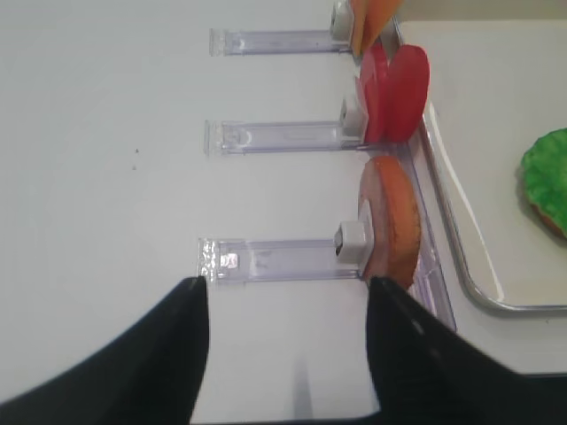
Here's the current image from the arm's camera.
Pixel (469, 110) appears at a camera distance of 429 mm.
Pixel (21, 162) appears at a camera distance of 389 mm.
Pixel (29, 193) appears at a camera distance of 371 mm.
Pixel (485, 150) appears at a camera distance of 402 mm.
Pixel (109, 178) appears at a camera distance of 381 mm.
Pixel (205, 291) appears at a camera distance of 118 mm.
